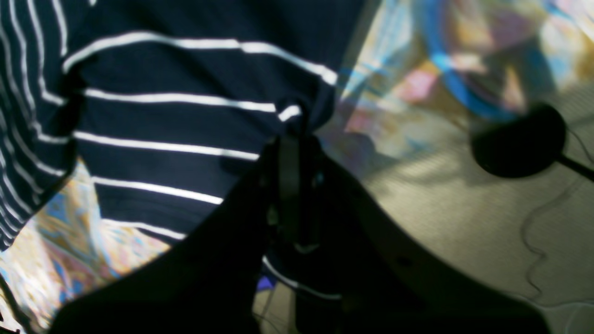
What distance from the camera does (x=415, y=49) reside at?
3.81 inches

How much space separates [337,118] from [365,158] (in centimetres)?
2.3

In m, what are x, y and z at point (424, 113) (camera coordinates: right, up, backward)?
(0.051, 0.022, -0.103)

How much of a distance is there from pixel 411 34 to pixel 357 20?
0.021 m

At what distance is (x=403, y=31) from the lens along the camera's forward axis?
96 millimetres

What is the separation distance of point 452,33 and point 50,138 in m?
0.215

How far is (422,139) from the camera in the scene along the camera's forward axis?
0.107 m

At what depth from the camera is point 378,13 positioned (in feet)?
0.317

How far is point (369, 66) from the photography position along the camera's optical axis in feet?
0.341

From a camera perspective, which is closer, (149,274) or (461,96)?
(149,274)

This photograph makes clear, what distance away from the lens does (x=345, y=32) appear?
0.103 m

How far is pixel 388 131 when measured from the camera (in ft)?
0.362

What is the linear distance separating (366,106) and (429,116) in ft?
0.083

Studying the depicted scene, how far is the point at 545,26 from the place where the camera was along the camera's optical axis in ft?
0.273

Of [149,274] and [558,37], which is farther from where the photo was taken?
[558,37]

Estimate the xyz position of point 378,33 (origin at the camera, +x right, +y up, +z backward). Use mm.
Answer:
(31, 52, -99)

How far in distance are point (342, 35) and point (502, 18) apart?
5.5 centimetres

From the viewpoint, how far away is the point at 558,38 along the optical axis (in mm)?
83

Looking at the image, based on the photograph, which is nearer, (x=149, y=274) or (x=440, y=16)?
(x=149, y=274)

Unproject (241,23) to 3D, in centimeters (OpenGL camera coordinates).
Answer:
(-2.5, 6.3, -11.1)
